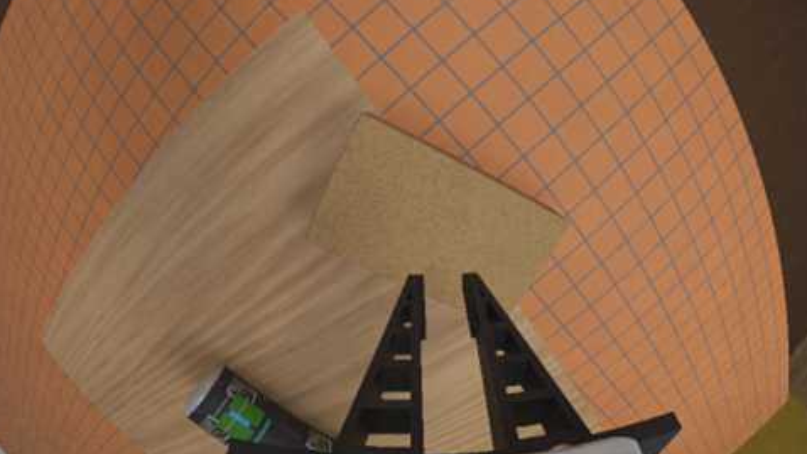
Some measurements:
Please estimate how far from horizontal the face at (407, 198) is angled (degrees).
0
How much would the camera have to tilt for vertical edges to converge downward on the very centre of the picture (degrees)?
20
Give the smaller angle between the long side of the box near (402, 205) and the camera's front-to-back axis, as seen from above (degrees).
67
